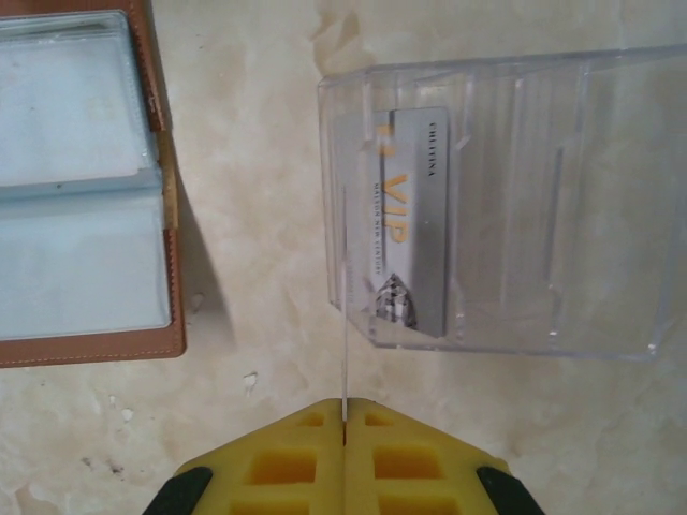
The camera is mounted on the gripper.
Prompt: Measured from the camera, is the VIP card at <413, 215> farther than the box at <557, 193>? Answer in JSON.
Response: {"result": false}

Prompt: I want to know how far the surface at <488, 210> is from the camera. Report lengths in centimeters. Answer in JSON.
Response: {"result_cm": 19.6}

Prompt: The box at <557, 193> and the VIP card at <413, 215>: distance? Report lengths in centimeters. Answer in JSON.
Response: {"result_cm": 8.2}

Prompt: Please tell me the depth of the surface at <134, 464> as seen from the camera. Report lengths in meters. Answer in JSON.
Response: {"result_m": 0.241}

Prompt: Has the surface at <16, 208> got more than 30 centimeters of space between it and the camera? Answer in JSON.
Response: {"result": false}

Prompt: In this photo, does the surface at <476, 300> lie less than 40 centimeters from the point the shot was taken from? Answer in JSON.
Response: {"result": true}

